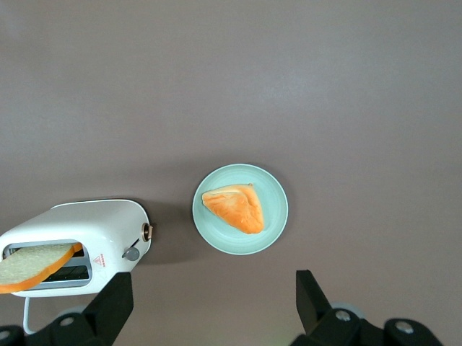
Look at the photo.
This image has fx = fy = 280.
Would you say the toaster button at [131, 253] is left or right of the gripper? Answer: Left, no doubt.
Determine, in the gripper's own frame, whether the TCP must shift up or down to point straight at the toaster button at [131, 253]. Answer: Shift down.
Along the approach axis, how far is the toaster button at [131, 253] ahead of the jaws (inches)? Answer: The toaster button at [131, 253]: 12.1 inches.
